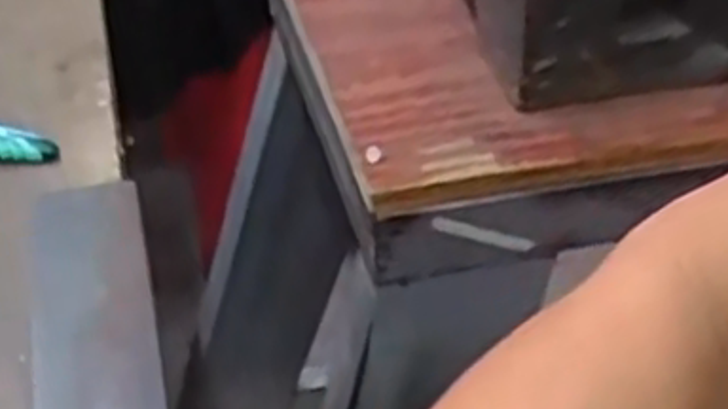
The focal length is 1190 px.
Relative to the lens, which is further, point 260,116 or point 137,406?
point 260,116

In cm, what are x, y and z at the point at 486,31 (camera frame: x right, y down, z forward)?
(6.9, -9.9, 68.3)

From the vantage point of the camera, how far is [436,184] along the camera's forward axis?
60.6 cm

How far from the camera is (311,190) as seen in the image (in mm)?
951

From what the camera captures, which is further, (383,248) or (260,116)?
(260,116)

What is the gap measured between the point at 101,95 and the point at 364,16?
0.195 metres

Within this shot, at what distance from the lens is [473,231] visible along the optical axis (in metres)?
0.625

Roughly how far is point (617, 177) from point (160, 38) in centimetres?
71.0

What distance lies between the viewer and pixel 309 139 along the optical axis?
3.000 feet

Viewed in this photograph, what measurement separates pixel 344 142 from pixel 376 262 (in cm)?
6.5

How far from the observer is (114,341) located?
454 millimetres

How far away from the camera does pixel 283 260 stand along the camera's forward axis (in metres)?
0.995

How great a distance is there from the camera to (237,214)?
966 mm

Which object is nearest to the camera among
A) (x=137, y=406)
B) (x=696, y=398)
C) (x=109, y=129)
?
(x=696, y=398)

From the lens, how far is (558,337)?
383 mm

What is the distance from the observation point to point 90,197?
0.524 metres

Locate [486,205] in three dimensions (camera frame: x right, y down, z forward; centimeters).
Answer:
(6.3, 0.0, 61.6)

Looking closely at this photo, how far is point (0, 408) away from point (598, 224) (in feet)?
1.100

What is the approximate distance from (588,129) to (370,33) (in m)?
0.156

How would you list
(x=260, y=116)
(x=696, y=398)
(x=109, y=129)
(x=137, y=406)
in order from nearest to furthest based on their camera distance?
(x=696, y=398), (x=137, y=406), (x=109, y=129), (x=260, y=116)

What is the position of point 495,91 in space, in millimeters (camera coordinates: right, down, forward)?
(72, -62, 660)

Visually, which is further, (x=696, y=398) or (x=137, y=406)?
(x=137, y=406)

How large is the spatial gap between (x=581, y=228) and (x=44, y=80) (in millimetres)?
295
